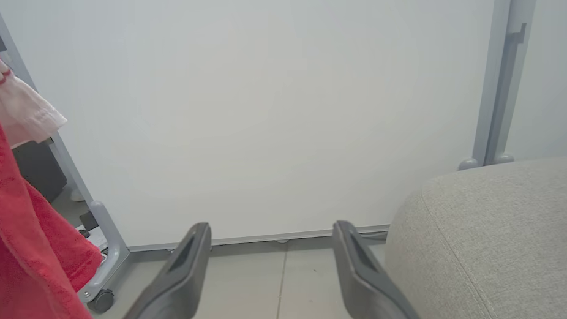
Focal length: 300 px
Prompt: distance from the seat at (x=518, y=266) to the surface at (x=248, y=59)? I need it in m.
Response: 0.508

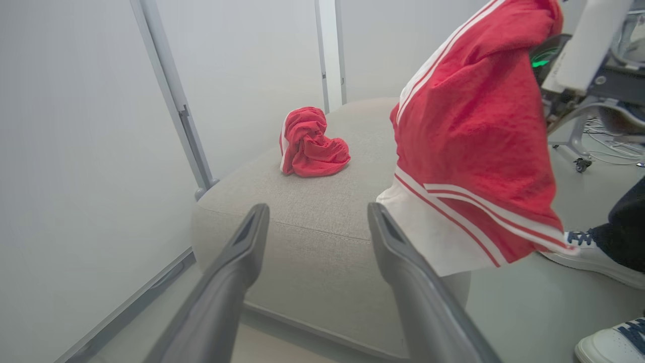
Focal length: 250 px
Prompt: distance from the grey seat at (x=312, y=216) to the surface at (x=92, y=335)? I need it in m.
Response: 0.618

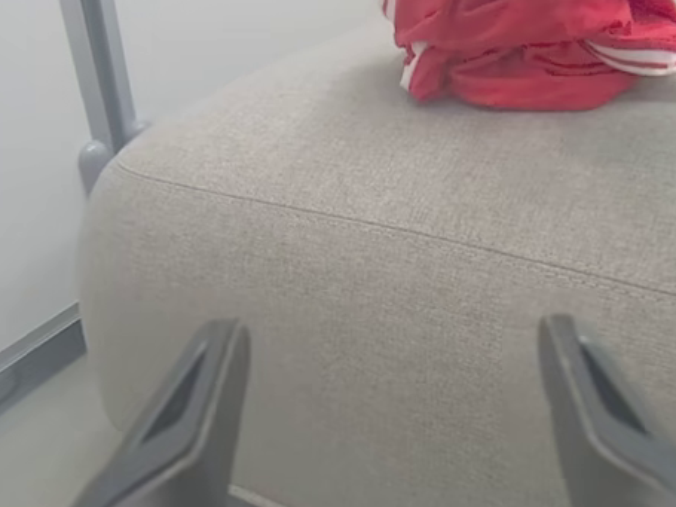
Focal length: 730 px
Prompt: distance from the seat at (x=569, y=208) to the clothing at (x=526, y=2)? I need it in m.
Response: 0.133

